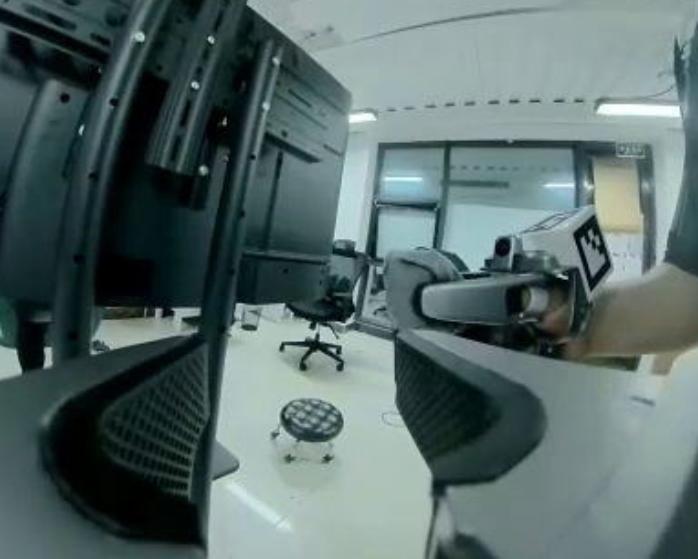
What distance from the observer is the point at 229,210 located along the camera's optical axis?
382mm

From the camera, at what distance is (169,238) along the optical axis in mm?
393

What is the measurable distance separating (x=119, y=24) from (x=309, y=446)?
179.9 cm

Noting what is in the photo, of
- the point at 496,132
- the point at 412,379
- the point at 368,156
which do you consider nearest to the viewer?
the point at 412,379

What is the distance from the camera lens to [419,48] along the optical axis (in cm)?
185.4

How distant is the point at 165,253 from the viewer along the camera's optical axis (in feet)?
1.290

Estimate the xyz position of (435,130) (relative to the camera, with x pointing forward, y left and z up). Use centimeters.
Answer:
(319.8, -119.1, 186.5)

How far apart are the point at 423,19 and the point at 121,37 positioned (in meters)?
1.863

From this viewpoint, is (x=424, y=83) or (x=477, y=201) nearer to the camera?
(x=424, y=83)

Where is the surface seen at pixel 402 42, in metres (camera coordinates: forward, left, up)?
(1.801, -0.544, 1.967)

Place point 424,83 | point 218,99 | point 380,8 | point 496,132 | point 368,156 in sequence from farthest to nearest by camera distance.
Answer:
point 368,156 > point 496,132 > point 424,83 > point 380,8 > point 218,99

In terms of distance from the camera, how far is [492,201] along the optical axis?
329.2cm

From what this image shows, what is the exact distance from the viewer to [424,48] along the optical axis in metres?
1.853

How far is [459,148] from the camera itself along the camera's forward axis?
11.085ft

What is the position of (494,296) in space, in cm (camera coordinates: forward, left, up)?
(18.6, -9.8, -1.5)

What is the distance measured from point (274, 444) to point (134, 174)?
1623mm

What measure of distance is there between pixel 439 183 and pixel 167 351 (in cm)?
388.3

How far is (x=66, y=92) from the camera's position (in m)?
0.196

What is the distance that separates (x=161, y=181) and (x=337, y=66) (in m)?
2.732

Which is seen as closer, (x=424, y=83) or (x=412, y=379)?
(x=412, y=379)

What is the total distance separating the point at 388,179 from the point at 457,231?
120.8 centimetres

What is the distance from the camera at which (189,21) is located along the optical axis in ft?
0.839

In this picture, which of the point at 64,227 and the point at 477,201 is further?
the point at 477,201
